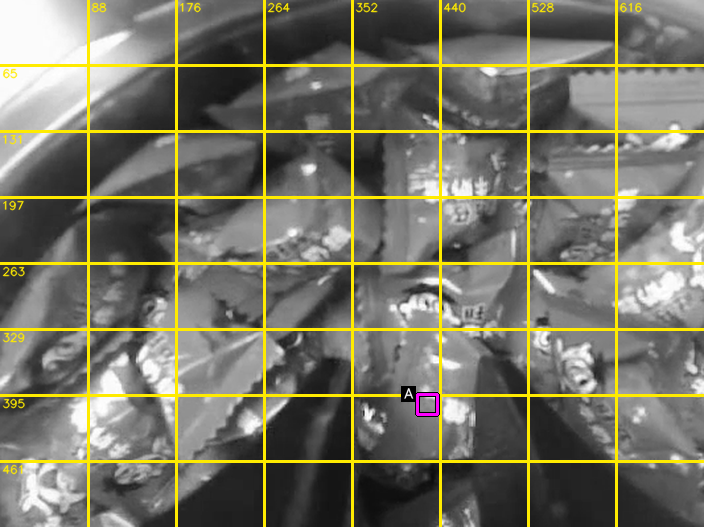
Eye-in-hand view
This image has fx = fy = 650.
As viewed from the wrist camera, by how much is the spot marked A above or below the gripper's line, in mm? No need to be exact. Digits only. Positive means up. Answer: -3
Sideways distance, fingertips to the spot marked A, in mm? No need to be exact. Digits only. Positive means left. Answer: -2
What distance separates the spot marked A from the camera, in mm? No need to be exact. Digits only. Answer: 125
